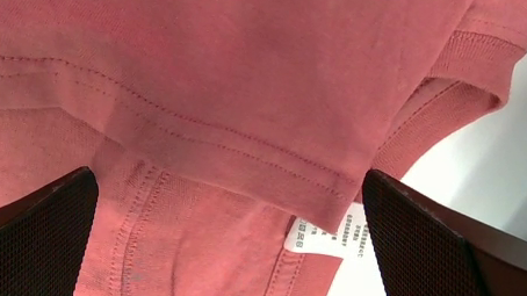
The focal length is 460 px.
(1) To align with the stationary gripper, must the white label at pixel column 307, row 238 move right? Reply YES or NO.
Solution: NO
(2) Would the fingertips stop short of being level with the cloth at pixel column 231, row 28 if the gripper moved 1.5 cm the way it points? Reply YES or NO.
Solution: YES
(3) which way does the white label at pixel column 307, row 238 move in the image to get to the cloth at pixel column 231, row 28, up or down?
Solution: up
